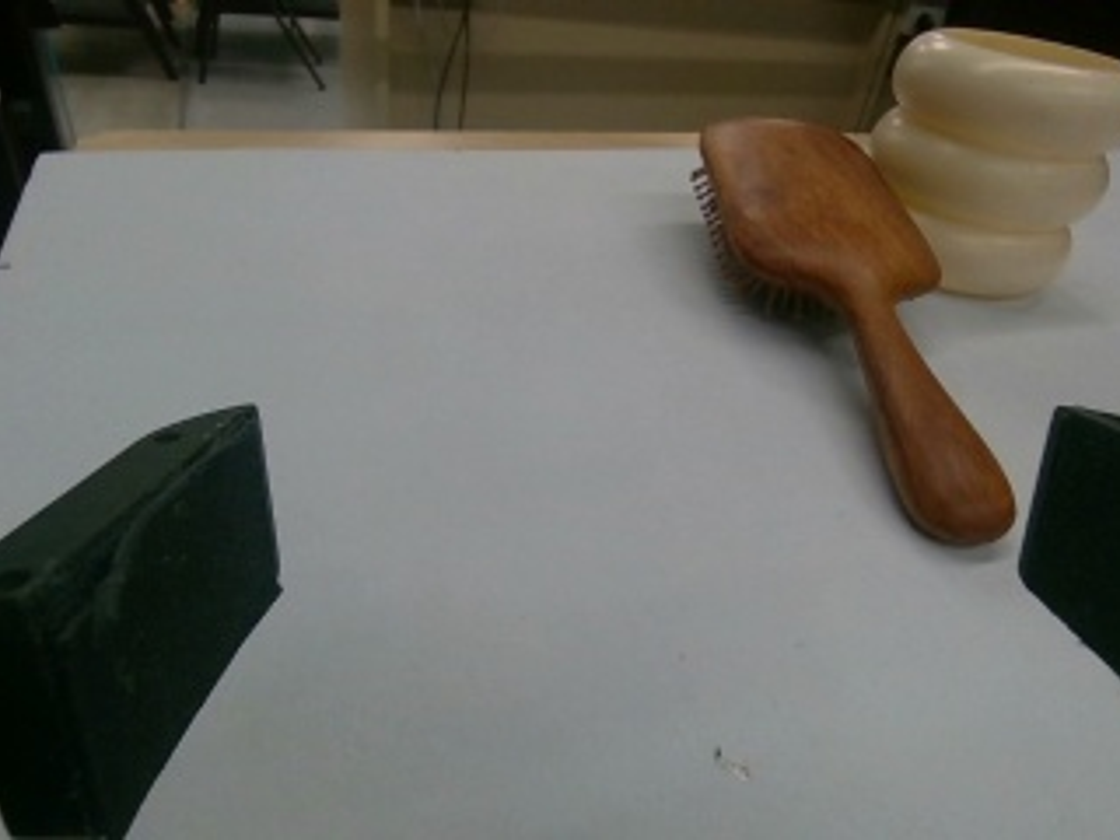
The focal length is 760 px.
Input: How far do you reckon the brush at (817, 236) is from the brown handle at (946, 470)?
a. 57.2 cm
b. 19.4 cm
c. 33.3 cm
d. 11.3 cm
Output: d
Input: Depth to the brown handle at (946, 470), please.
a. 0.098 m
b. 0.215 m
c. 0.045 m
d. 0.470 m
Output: b
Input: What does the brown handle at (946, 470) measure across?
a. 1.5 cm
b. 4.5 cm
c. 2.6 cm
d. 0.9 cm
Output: c
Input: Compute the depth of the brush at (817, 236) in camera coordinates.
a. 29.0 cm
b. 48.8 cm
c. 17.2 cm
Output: a
